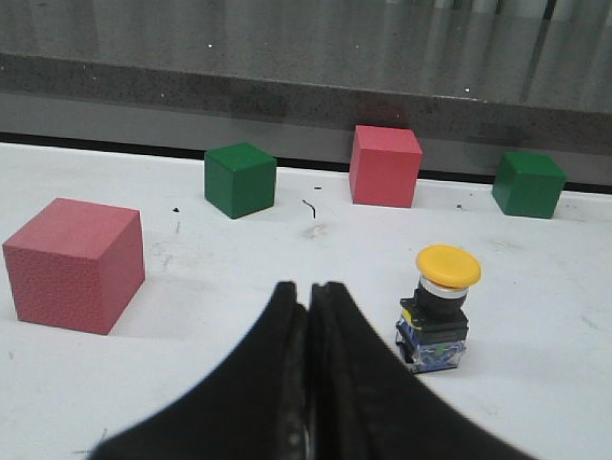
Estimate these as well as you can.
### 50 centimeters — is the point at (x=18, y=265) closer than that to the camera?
yes

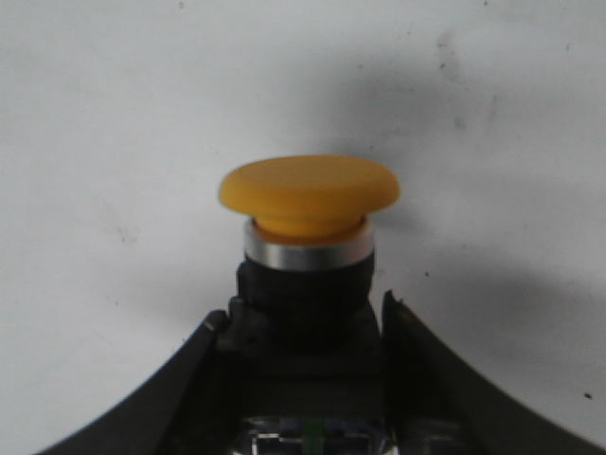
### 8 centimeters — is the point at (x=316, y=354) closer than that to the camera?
no

